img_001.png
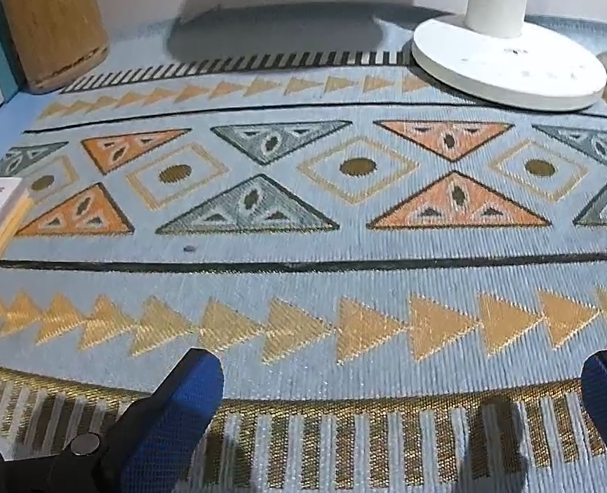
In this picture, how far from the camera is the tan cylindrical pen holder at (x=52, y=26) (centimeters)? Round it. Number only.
30
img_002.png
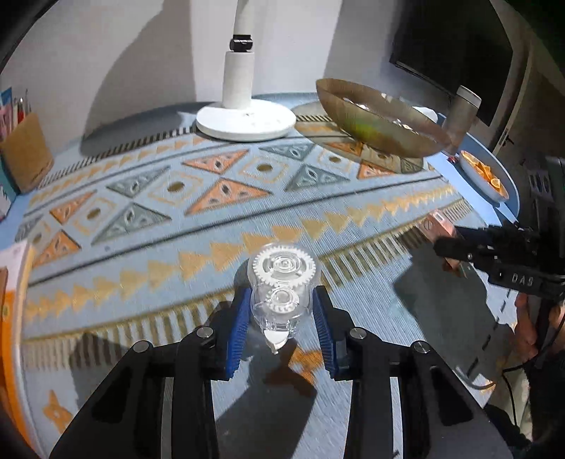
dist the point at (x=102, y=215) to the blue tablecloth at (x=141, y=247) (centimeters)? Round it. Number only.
7
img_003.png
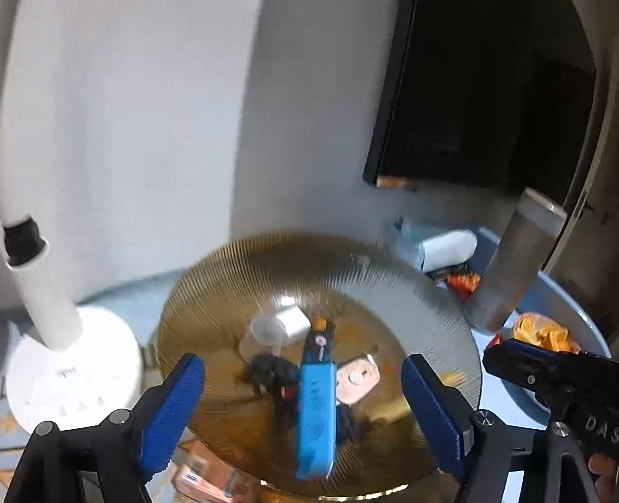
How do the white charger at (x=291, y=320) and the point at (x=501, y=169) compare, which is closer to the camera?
white charger at (x=291, y=320)
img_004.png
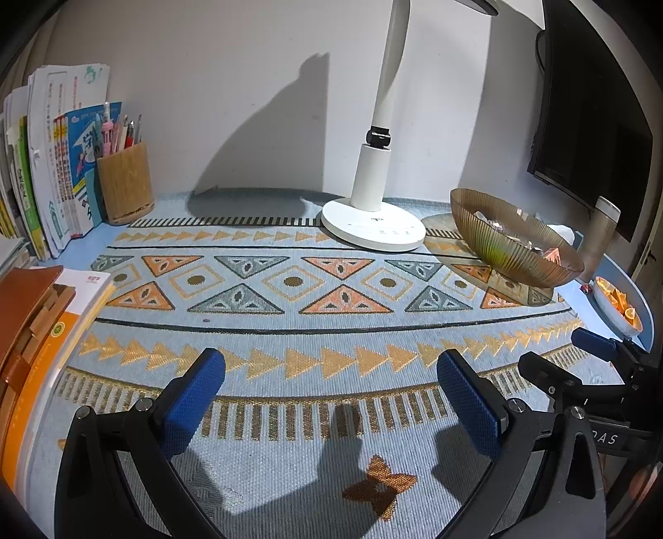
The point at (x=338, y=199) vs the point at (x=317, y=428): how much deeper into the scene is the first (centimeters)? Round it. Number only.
27
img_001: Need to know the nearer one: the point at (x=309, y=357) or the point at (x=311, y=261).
point at (x=309, y=357)
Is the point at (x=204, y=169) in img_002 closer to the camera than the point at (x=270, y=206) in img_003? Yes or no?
Yes
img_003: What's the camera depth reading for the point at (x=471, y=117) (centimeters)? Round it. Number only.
26
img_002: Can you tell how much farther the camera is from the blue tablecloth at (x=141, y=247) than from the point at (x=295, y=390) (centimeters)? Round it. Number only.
5
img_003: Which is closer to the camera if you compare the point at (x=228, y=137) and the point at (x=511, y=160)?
point at (x=228, y=137)
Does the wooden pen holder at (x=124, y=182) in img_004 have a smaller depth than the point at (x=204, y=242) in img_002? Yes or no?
No
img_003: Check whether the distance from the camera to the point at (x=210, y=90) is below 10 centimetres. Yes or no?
No
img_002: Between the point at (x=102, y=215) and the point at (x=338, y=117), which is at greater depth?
point at (x=338, y=117)
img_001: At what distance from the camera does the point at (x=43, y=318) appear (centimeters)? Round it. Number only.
17
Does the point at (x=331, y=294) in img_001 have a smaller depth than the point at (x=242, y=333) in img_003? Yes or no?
Yes
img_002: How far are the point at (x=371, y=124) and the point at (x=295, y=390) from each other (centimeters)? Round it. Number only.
30
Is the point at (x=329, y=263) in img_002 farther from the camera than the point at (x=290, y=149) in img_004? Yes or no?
No
